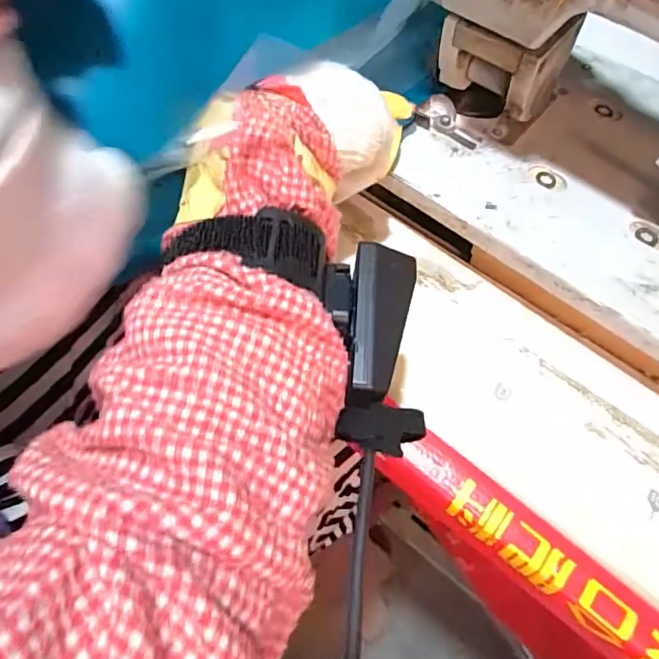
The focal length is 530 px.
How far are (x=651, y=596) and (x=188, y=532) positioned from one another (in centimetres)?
26.3

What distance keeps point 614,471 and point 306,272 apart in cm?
23.6

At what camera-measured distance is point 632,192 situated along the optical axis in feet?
1.131

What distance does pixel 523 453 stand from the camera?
0.321 m

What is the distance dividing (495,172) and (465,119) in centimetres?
5.6

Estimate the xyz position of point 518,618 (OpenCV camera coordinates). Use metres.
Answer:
(0.213, 0.310, 0.633)

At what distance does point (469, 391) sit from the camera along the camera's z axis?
340 mm

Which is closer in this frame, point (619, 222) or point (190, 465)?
point (190, 465)

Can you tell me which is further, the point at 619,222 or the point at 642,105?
the point at 642,105

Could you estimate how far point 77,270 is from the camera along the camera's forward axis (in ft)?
0.559

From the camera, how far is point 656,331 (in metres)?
0.297

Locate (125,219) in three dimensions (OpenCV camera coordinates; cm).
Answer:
(-7.4, -4.2, 19.5)

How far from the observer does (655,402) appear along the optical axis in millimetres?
336

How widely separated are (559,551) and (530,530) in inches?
0.66

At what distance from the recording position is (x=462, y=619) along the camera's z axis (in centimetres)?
96.6

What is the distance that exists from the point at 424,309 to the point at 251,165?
190 millimetres

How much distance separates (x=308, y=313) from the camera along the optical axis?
0.187m

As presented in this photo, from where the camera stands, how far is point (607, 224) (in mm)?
331

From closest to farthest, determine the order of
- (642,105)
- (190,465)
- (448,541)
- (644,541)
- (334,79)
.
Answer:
(190,465)
(334,79)
(644,541)
(642,105)
(448,541)

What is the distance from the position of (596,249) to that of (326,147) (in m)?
0.191

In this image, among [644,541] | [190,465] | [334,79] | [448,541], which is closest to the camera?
[190,465]

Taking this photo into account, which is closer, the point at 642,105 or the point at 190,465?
the point at 190,465

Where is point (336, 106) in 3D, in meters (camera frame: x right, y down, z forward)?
(0.004, -0.122, 0.270)
